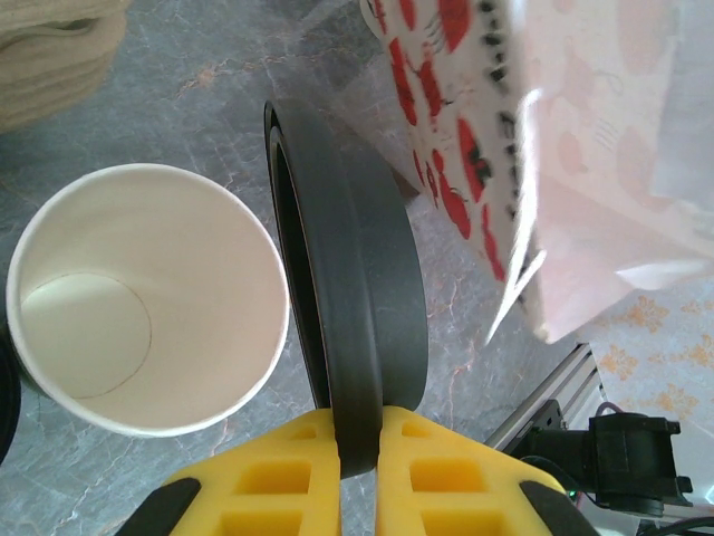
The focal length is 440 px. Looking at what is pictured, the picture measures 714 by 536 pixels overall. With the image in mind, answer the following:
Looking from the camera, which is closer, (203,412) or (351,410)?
(351,410)

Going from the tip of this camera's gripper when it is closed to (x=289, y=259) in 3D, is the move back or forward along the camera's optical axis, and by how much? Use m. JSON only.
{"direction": "forward", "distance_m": 0.052}

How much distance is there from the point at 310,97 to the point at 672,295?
0.62m

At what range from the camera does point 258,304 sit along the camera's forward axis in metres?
0.17

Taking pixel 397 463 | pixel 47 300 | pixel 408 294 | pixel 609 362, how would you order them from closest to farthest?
pixel 397 463 < pixel 408 294 < pixel 47 300 < pixel 609 362

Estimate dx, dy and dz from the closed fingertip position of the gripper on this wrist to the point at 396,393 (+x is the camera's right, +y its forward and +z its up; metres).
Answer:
(0.008, -0.004, 0.009)

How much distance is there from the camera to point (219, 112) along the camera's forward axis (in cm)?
30.6

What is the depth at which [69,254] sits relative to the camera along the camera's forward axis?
0.617ft

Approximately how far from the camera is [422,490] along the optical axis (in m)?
0.07

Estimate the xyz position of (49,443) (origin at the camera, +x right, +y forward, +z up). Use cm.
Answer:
(-13.6, 19.6, -7.9)

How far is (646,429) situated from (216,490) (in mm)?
471

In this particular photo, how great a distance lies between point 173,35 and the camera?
0.29 m

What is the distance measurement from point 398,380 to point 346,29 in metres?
0.44

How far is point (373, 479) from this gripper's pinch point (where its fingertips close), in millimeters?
265

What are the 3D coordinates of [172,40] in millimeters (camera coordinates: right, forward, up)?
(-120, 292, 153)

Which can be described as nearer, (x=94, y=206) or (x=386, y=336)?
(x=386, y=336)

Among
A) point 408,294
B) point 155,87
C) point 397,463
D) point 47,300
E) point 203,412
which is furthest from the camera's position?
point 155,87

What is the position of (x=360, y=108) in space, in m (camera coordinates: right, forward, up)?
(0.009, 0.429, 0.157)

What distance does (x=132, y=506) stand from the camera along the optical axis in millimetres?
213

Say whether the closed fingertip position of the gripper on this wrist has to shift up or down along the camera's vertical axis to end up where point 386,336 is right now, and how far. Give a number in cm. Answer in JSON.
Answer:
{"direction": "up", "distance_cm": 2.2}

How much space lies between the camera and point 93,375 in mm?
209

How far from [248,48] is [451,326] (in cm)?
31.6

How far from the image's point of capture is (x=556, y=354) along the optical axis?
0.64m

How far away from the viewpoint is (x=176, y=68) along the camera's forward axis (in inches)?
11.41

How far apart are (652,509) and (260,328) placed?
42.1 centimetres

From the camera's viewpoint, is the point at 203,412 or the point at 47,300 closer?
the point at 203,412

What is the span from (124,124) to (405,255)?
0.770 feet
